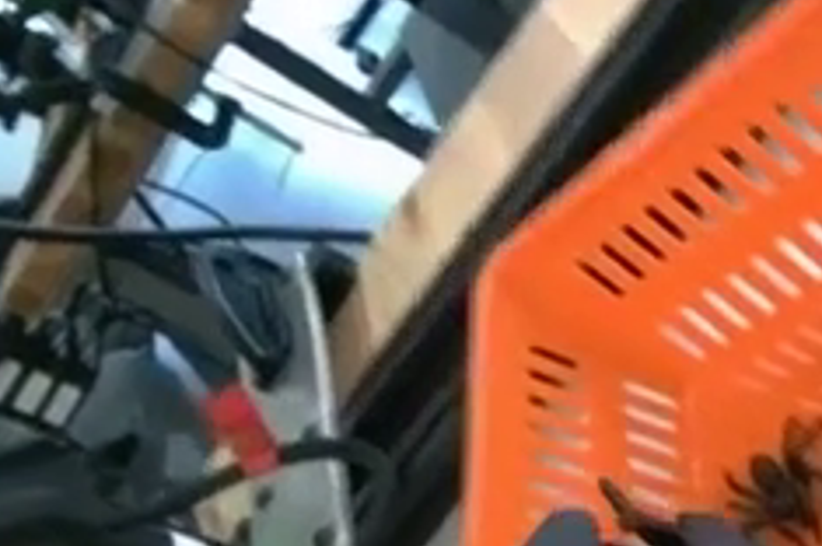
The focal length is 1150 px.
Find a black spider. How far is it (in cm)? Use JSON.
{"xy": [771, 502], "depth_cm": 23.3}
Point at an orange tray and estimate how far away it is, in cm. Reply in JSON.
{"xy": [785, 267], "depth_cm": 24.4}
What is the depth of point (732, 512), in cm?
24.0
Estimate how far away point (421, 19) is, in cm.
283.6
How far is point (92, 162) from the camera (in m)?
1.393
